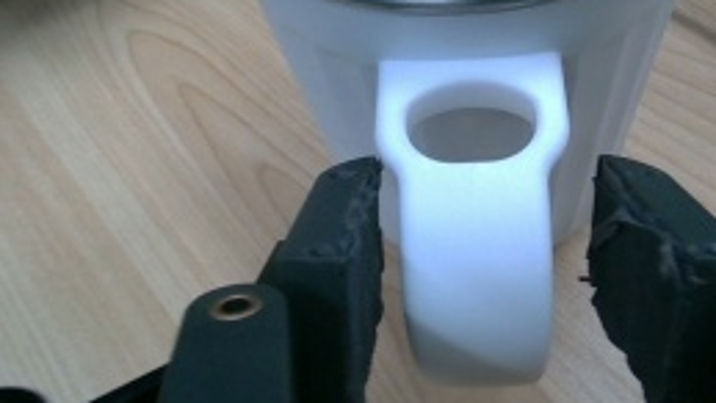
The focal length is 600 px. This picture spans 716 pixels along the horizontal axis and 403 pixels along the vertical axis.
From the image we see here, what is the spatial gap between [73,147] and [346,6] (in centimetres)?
16.3

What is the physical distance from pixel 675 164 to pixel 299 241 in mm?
137

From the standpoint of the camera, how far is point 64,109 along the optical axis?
0.743ft

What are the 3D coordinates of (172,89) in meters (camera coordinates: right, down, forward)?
(-0.064, -0.040, 0.220)

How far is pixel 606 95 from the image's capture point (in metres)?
0.096

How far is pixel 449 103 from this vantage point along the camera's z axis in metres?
0.085

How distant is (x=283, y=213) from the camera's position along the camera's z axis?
0.608 ft

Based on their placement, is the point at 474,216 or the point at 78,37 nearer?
the point at 474,216

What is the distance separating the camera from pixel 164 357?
0.172 m

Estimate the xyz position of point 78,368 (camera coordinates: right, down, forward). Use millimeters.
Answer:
(-74, 45, 176)

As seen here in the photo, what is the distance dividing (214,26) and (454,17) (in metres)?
0.172

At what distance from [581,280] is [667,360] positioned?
0.292ft

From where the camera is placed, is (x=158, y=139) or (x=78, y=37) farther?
(x=78, y=37)

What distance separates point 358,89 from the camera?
91 mm

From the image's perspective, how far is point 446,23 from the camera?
0.080 metres

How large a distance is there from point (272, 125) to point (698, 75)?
5.50 inches

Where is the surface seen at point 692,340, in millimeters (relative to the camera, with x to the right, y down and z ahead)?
(40, 17, 67)

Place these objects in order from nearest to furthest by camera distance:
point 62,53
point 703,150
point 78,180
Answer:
point 703,150, point 78,180, point 62,53

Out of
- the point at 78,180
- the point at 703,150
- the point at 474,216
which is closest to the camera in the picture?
the point at 474,216

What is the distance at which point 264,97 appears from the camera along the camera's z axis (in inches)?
8.26

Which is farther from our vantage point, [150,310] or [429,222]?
[150,310]

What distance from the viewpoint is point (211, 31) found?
0.231 meters
